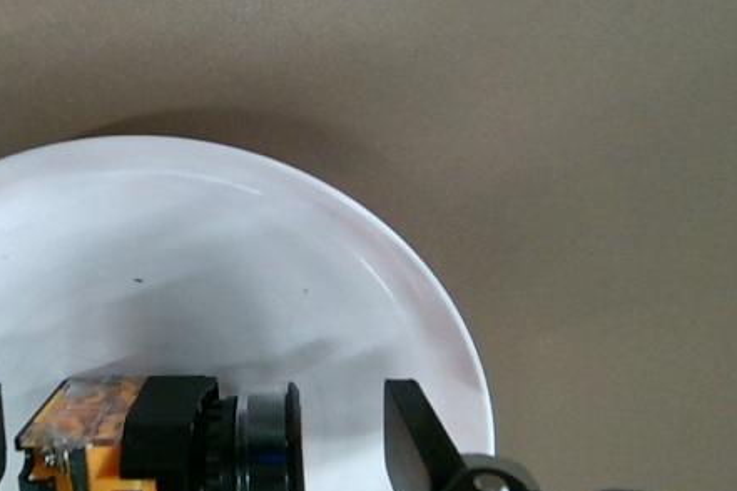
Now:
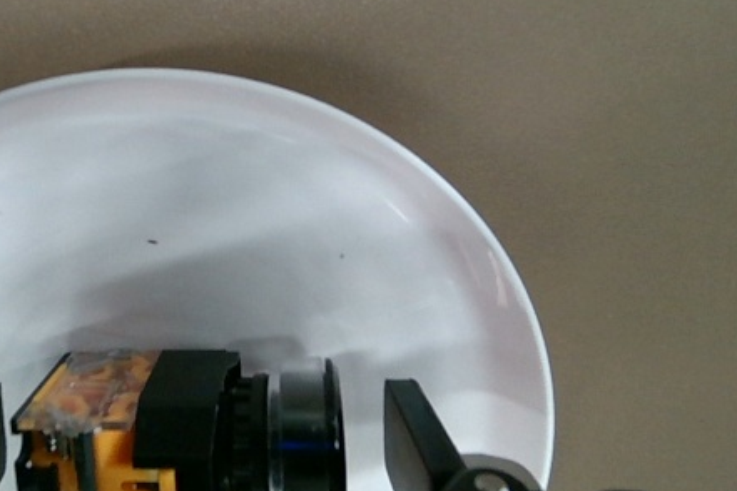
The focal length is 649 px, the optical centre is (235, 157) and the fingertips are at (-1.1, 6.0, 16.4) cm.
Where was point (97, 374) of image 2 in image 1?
[91, 398]
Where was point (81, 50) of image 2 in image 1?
[74, 116]
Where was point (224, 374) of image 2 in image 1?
[201, 397]
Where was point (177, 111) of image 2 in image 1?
[158, 168]
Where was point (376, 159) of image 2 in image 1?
[332, 208]
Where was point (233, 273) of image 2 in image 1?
[210, 307]
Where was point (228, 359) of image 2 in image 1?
[206, 384]
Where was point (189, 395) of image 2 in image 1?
[169, 415]
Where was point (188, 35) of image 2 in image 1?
[165, 102]
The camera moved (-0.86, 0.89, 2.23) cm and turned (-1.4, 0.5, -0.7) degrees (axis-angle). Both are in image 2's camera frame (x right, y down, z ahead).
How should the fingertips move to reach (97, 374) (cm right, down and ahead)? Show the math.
In image 1: (91, 398)
Lens distortion: small, but there's too little parallax to triangulate reliably
Depth by eye ≈ 15.0 cm
Right of the camera = (x − centre x) × depth ÷ focal length = (97 − 235) × 15.0 ÷ 649 = -3.2 cm
Down from the camera = (y − centre y) × depth ÷ focal length = (374 − 157) × 15.0 ÷ 649 = 5.0 cm
From the fingertips = (right, down, depth) − fingertips = (-3.2, 5.0, 15.0) − (-1.1, 6.0, 16.4) = (-2.1, -1.0, -1.4) cm
Between the fingers? maybe
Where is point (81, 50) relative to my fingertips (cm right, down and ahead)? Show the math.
In image 1: (74, 116)
Lens distortion: small
With the camera's turn undone = (74, 116) rotated by (1.4, -0.5, 0.7) degrees = (68, 98)
Shift in y = 98 − 50 = 48 px
Pixels from centre = 98 − 157 = -59 px
Depth = (focal length × move down − pixels from centre × move ahead) ÷ shift = (649 × 0.89 − (-59) × 2.23) ÷ 48 = (577.61 − (-131.57)) ÷ 48 = 709.18 ÷ 48 = 14.8 cm
Right of the camera = (x − centre x) × depth ÷ focal length = (81 − 235) × 14.8 ÷ 649 = -3.5 cm
Down from the camera = (y − centre y) × depth ÷ focal length = (50 − 157) × 14.8 ÷ 649 = -2.4 cm
From the fingertips = (right, down, depth) − fingertips = (-3.5, -2.4, 14.8) − (-1.1, 6.0, 16.4) = (-2.4, -8.4, -1.6) cm
Between the fingers? no
